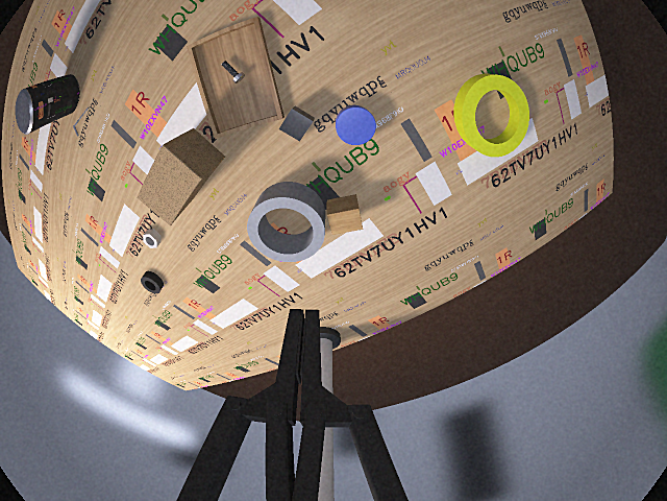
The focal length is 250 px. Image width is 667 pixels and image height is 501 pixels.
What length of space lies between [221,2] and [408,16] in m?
0.222

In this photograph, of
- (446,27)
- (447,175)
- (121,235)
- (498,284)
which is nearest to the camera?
(446,27)

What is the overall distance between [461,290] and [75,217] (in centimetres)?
89.7

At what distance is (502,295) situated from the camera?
1.908m

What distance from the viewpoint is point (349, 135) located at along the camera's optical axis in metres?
0.269

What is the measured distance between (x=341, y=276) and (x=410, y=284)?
0.139 meters

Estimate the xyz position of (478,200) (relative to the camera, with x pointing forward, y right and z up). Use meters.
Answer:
(0.346, 0.235, 0.080)

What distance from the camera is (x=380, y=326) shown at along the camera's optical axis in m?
0.559

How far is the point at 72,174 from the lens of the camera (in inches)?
10.94

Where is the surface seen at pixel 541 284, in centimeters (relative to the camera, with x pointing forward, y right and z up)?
(184.3, 208.1, -33.9)

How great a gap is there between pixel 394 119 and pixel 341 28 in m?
0.132

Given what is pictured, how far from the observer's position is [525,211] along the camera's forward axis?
1.162 feet

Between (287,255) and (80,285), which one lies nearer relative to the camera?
(287,255)

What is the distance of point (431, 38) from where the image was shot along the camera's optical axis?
20.1 cm

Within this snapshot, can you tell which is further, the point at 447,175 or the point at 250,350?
the point at 250,350

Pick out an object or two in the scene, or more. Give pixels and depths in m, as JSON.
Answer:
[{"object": "box", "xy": [178, 174], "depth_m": 0.235}, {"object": "block", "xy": [344, 214], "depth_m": 0.317}, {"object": "bolt", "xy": [233, 72], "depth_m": 0.219}, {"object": "cube", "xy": [296, 123], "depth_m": 0.253}, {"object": "cylinder", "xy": [355, 125], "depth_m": 0.261}]

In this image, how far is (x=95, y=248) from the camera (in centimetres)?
40.0

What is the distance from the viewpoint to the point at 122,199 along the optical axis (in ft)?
1.078
